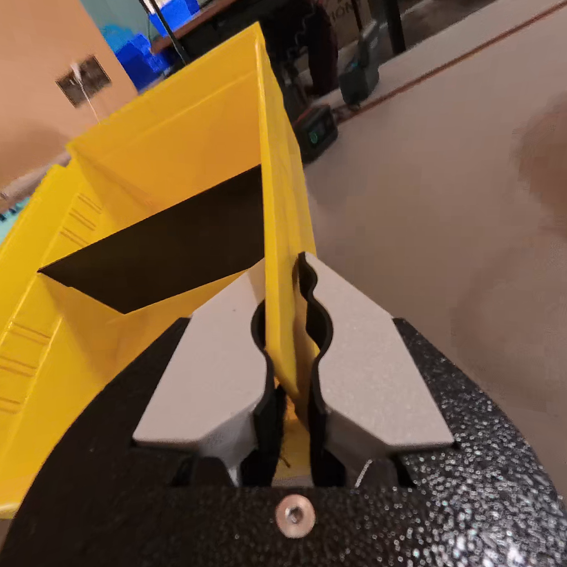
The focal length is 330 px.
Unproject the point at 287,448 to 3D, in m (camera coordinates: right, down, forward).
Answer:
(0.002, 0.062, 0.122)

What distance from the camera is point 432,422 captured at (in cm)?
6.6

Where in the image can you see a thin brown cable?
(493, 40)

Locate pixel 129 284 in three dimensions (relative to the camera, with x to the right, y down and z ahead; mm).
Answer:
(-119, 1, 259)

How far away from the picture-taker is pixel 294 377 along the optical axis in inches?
3.98

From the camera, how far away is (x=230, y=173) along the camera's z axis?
333 mm

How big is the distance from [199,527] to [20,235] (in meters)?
0.272

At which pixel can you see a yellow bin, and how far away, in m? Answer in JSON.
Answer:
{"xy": [162, 150], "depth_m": 0.317}

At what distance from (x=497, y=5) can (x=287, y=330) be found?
0.778m

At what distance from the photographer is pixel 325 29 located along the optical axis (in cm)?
191.8

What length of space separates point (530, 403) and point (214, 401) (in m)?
0.189

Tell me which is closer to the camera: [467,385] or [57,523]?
[57,523]

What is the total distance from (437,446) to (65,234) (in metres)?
0.302

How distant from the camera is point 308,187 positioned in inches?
17.72

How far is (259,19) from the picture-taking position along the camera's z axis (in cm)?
154.1

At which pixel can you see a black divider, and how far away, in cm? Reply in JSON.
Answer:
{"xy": [162, 256], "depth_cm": 24.0}

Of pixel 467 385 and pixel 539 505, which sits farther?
pixel 467 385

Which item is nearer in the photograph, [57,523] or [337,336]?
[57,523]

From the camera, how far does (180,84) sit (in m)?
0.281

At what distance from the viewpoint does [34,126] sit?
51.1 cm
